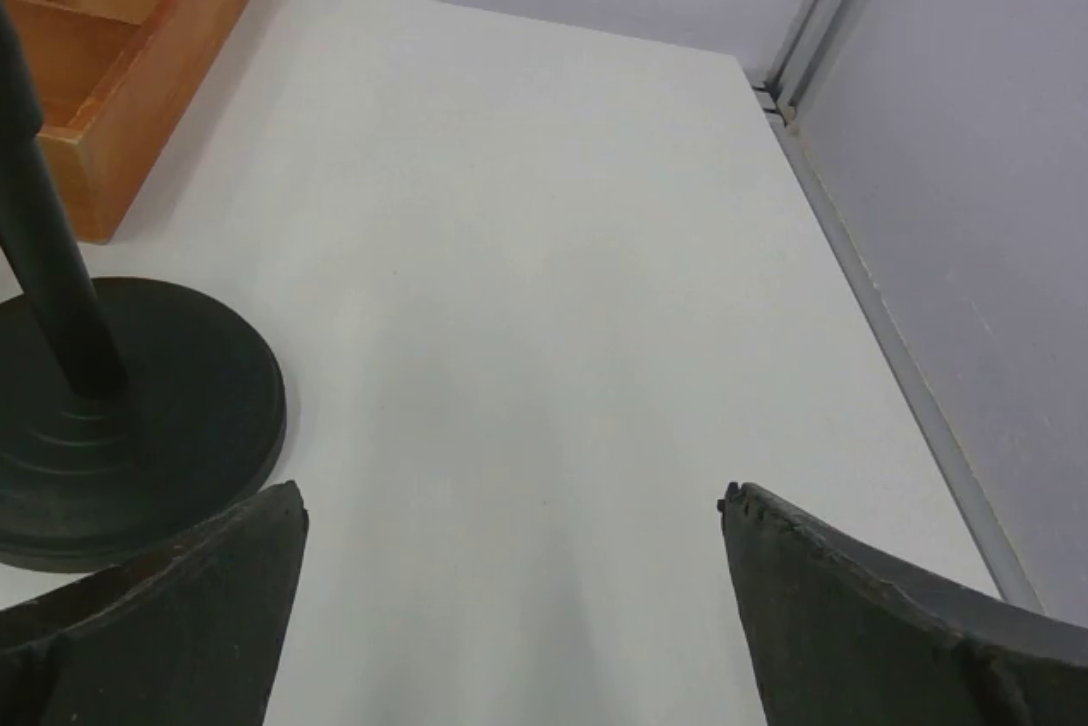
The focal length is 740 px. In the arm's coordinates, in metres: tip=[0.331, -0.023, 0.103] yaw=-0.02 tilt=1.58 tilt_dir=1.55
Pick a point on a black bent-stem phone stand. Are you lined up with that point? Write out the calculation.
Black bent-stem phone stand: at (96, 416)
Where the gripper would land if lowered vertically: (445, 671)
Error right in the image ≈ -0.117 m
Error up in the image ≈ 0.065 m
Image right, in the arm's axes = (cos(yaw), sin(yaw)) = (cos(-0.02), sin(-0.02)) = (1.000, -0.020)
Image up, in the arm's axes = (-sin(yaw), cos(yaw)) = (0.020, 1.000)
Move = error right * image right + error up * image up = -0.117 * (1.000, -0.020) + 0.065 * (0.020, 1.000) = (-0.116, 0.067) m
New position = tip + move = (0.331, -0.023) + (-0.116, 0.067) = (0.215, 0.044) m
Distance to move = sqrt((-0.116)^2 + 0.067^2) = 0.134 m
Lined up (within 0.02 m)? 0.134 >= 0.02, so no
